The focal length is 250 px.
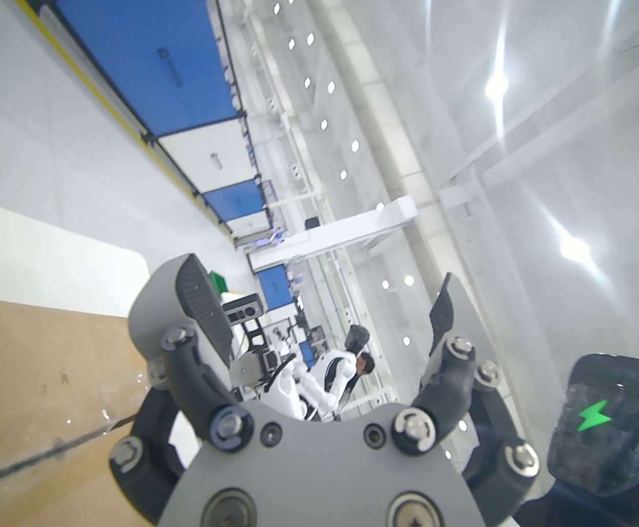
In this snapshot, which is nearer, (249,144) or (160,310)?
(160,310)

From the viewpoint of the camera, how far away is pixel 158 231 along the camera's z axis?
2.353 m

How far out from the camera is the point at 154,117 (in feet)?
7.711

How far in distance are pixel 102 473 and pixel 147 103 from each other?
116.32 inches

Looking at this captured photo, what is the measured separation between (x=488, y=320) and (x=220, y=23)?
17.947 feet

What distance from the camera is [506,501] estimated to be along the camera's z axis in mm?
54

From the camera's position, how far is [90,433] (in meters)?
0.201

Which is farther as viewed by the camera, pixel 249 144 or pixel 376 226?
pixel 376 226

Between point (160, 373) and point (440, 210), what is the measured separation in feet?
17.091

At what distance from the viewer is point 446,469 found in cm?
5.3

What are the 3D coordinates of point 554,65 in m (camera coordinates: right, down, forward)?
(2.595, -2.201, 2.339)

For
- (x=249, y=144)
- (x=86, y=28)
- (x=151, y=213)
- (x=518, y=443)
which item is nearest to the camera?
(x=518, y=443)

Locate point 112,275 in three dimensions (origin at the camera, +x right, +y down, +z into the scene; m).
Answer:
(-0.471, 0.028, 0.545)

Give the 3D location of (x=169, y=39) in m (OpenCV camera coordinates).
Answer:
(-1.131, -1.684, 1.722)

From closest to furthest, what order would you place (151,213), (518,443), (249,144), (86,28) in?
(518,443)
(86,28)
(151,213)
(249,144)

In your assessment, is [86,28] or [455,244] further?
[455,244]

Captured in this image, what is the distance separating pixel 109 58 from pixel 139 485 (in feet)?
9.172

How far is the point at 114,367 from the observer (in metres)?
0.260

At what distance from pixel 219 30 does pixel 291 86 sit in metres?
5.367

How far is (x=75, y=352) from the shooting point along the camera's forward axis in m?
0.219

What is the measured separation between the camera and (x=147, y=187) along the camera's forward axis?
7.782 ft

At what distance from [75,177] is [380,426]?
2123 millimetres

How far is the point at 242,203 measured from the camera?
4475 millimetres
